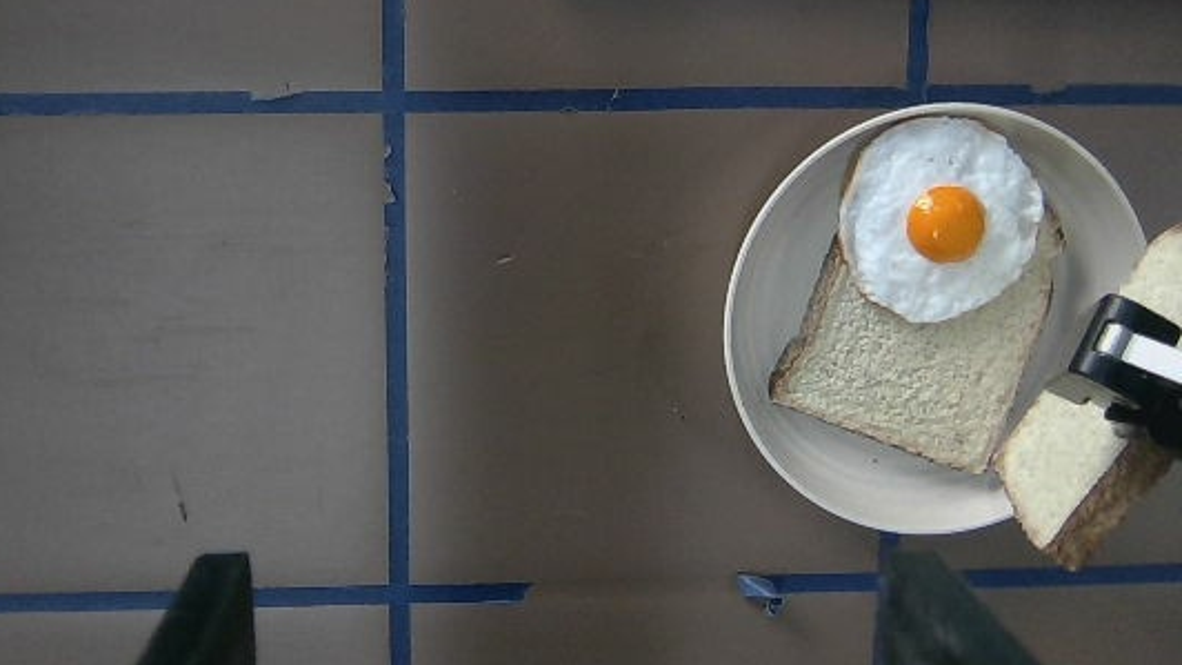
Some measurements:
The width of the orange yolk at 943,223 is 1.3 in.
From the lens, the orange yolk at 943,223 is about 17.5 in away.
